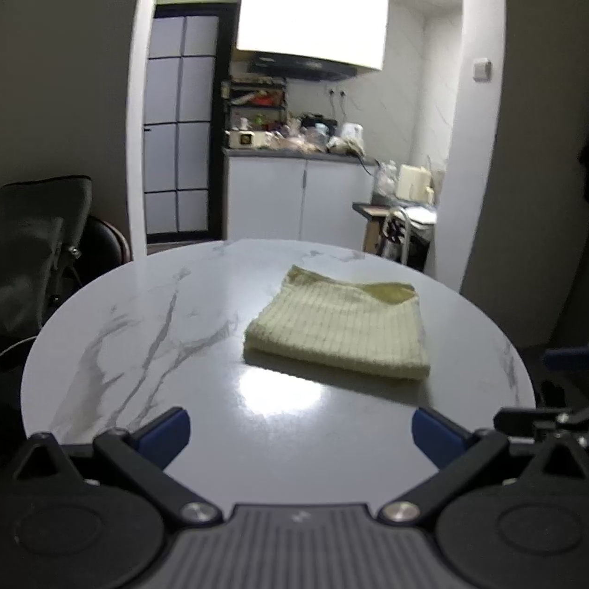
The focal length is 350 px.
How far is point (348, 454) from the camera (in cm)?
23.3
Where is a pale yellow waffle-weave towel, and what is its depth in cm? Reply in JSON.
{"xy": [336, 326], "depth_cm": 35.4}
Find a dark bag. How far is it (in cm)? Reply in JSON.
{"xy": [24, 261], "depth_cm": 55.3}
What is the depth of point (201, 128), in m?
2.17
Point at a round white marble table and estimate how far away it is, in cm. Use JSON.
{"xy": [141, 326], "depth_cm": 34.7}
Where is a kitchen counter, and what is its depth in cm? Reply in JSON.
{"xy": [294, 154], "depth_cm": 195.3}
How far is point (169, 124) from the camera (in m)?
2.08
